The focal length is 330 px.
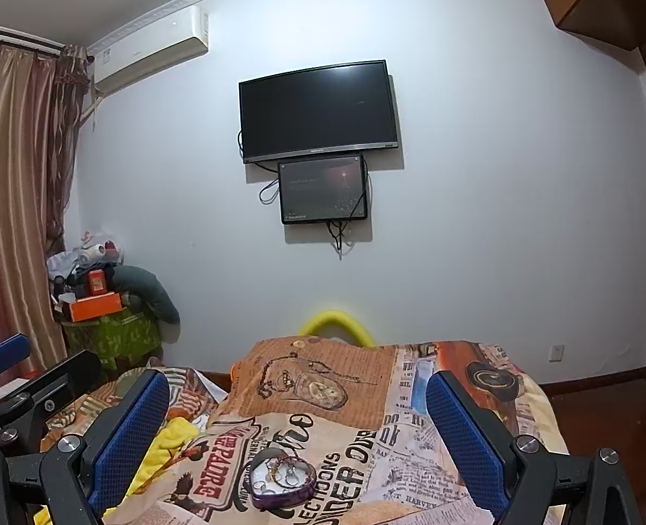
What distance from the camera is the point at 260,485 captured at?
393mm

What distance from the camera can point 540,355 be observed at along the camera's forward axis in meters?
1.440

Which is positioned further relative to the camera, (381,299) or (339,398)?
(381,299)

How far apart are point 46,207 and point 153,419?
2265 mm

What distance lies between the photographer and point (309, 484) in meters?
0.397

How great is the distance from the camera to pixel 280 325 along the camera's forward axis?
1.685m

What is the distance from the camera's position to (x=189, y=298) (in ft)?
5.797

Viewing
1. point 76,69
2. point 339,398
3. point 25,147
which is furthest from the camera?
point 76,69

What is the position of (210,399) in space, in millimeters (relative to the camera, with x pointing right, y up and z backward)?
(-395, -485, -1051)

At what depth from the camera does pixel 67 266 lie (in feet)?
5.005

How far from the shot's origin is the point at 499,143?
1.361 meters

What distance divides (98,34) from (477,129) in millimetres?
2542

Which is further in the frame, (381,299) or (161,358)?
(161,358)

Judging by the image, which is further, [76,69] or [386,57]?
[76,69]

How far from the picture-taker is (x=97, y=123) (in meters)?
1.770

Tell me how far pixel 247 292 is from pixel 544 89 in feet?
6.364

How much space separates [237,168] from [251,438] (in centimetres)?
138.2

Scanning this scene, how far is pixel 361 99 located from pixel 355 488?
146.9cm

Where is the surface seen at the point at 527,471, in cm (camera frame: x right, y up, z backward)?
(6.0, -5.7, -6.7)

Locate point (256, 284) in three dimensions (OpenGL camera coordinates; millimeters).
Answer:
(-341, -110, -1679)

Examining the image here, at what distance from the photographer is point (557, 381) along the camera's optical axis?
1432 mm

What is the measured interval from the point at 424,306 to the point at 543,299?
2.138ft

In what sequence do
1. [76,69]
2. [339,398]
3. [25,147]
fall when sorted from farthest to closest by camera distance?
1. [76,69]
2. [25,147]
3. [339,398]
